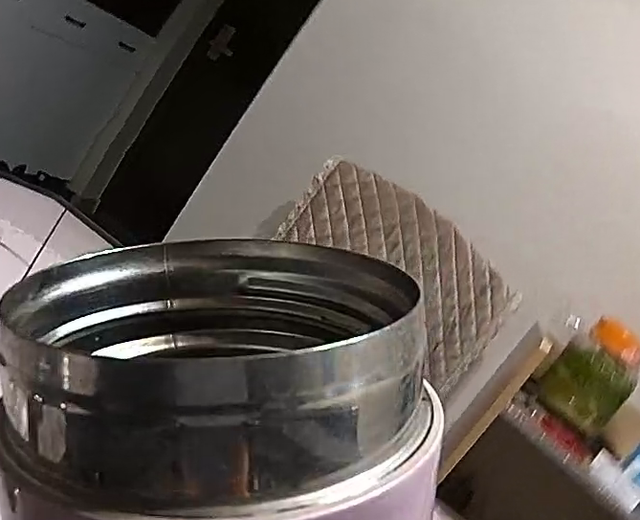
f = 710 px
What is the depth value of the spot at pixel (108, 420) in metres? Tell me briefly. The depth is 0.08 m.
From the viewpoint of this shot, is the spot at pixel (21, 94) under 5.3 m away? Yes
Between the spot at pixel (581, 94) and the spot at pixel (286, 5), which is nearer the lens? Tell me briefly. I'd say the spot at pixel (581, 94).
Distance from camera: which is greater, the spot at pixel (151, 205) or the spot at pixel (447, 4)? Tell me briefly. The spot at pixel (151, 205) sits farther back.
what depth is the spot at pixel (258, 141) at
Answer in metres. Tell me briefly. Roughly 1.53 m from the viewpoint.
